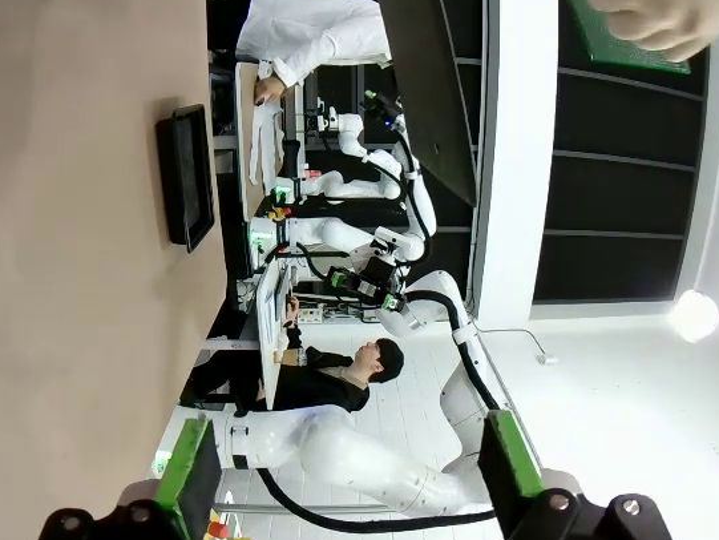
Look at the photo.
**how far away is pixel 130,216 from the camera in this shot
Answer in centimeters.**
48.9 cm.

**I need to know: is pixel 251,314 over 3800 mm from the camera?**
No.

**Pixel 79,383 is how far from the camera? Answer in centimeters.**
36.0 cm.

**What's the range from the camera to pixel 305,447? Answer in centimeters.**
81.8 cm.

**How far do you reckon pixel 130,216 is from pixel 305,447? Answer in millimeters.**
524 mm.

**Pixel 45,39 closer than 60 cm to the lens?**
Yes.

